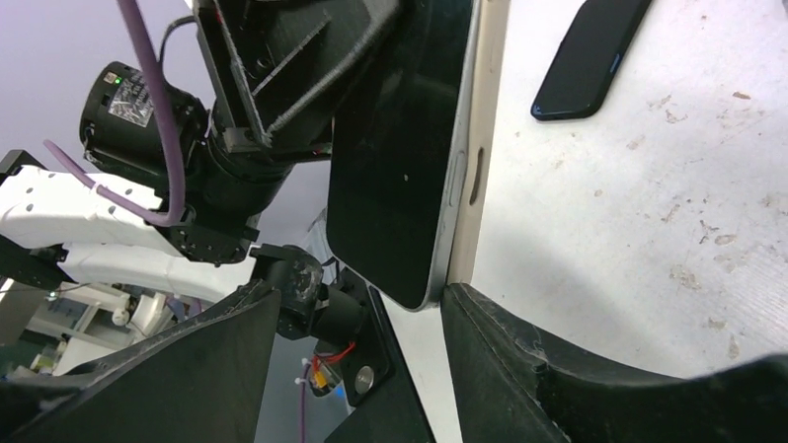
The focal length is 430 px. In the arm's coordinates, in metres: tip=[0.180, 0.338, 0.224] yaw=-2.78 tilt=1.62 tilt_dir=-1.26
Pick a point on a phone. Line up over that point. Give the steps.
Phone: pixel (400, 147)
Spot straight below the gripper: (641, 432)
Error right in the picture ≈ 0.036 m, ignoring height (the point only appears left of the landing spot because of the viewpoint)
Error up in the picture ≈ 0.031 m
Picture right, in the arm's axes = (cos(yaw), sin(yaw)) = (cos(-2.78), sin(-2.78)) = (-0.935, -0.354)
Picture up, in the arm's axes = (-sin(yaw), cos(yaw)) = (0.354, -0.935)
Move = error right × picture right + error up × picture up = 0.036 × (-0.935, -0.354) + 0.031 × (0.354, -0.935) = (-0.023, -0.042) m
New position = tip + move = (0.180, 0.338) + (-0.023, -0.042) = (0.157, 0.296) m
Distance to move = √((-0.023)² + (-0.042)²) = 0.048 m
Lined up before moving (within 0.02 m)? 0.048 ≥ 0.02, so no
